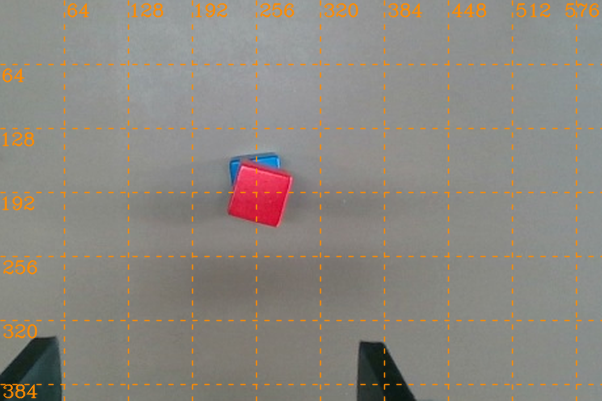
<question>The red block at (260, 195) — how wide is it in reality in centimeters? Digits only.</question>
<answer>4.9</answer>
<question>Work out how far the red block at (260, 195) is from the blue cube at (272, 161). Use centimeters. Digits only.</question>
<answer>5.5</answer>
